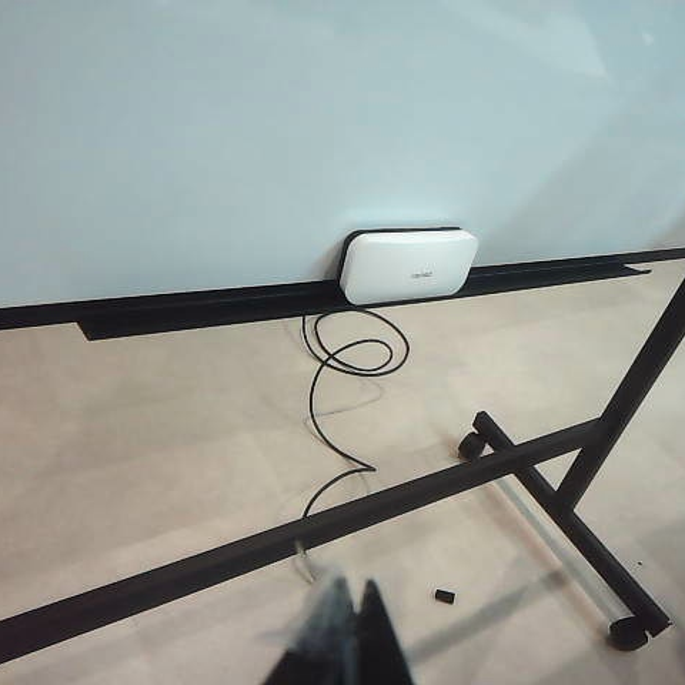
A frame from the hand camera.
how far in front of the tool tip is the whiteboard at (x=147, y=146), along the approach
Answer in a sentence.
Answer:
The remaining forward travel before the fingers are even with the whiteboard at (x=147, y=146) is 0.343 m.
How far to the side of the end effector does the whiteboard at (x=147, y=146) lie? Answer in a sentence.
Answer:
For the fingers to line up with the whiteboard at (x=147, y=146), the hand should shift 0.158 m left.
